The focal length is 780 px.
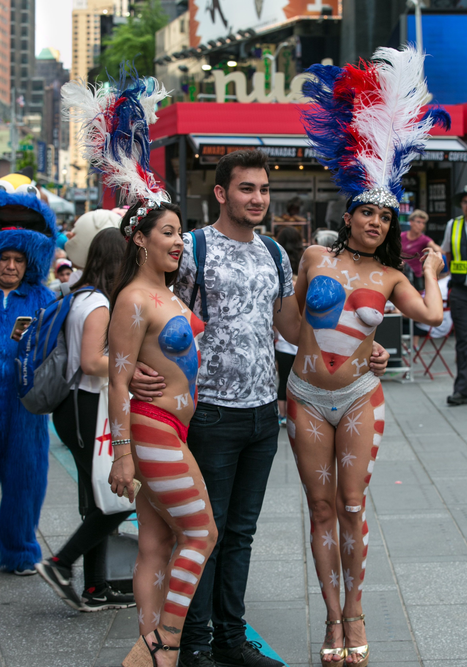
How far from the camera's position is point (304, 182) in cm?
1646

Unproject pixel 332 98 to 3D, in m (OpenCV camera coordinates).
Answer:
(0.43, -1.02, 3.40)

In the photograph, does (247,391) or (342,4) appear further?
(342,4)

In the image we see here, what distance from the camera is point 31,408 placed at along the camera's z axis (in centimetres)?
387

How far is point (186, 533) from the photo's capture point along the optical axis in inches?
113

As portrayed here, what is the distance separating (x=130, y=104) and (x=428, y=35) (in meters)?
17.4

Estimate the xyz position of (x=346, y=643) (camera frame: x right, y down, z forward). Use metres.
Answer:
(0.47, 1.28, 3.22)

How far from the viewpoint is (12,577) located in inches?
170

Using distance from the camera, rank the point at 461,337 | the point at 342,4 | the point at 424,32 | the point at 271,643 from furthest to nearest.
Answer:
the point at 342,4 > the point at 424,32 > the point at 461,337 > the point at 271,643

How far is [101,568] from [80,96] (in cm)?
229

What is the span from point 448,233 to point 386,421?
2.35 m

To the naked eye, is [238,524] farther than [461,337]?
No

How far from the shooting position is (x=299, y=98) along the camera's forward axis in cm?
602

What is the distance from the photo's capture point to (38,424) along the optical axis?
4.43 meters

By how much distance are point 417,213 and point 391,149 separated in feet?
26.0

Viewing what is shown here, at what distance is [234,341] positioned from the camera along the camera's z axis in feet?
10.2

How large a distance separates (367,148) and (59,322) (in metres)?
1.71

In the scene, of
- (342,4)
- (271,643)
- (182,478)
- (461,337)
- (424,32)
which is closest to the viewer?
(182,478)

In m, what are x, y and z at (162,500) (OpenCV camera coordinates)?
(-0.26, 0.61, 2.84)

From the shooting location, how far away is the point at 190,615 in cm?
305

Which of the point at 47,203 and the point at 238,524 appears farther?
the point at 47,203

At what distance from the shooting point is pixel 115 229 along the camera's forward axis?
4010 millimetres

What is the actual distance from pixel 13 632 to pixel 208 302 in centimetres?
185
